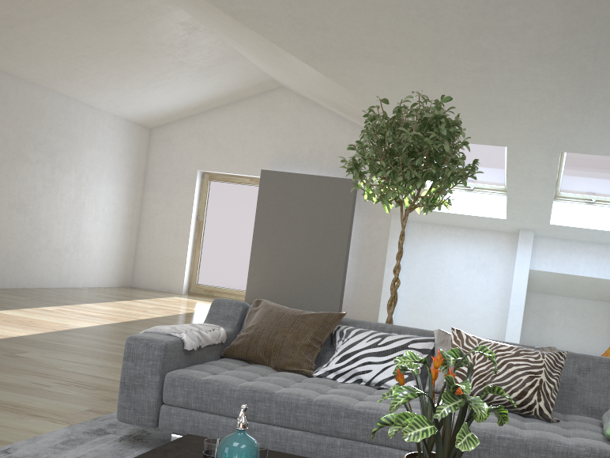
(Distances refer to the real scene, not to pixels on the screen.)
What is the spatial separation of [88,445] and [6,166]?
7.24m

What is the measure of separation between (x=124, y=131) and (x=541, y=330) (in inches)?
293

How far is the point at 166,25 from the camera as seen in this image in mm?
9132

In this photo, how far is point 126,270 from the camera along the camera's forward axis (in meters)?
12.5

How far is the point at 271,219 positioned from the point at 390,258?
233 centimetres

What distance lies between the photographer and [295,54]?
737 cm

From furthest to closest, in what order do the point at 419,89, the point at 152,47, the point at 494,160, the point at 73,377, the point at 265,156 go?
the point at 265,156 > the point at 152,47 > the point at 494,160 > the point at 419,89 > the point at 73,377

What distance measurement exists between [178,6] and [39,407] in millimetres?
6026

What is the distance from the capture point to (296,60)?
7.61 m

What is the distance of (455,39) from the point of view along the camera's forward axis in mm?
6503

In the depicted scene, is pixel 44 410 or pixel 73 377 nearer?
pixel 44 410

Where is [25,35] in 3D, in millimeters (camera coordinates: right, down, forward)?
(-3196, -2217, 8701)

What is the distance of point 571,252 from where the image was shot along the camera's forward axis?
9515 mm

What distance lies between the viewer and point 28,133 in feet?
32.8

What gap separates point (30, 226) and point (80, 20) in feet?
10.1

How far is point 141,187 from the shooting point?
12641 mm

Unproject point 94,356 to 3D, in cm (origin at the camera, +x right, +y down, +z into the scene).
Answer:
(-161, 99, 556)

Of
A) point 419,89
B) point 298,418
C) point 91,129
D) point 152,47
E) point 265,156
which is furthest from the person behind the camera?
point 265,156

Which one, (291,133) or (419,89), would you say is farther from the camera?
(291,133)

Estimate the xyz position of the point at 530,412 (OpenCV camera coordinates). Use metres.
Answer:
(0.99, 0.81, 2.96)

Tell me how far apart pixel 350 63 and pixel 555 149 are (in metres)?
2.48

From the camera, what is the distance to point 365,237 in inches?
447

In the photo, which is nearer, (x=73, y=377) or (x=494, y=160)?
(x=73, y=377)
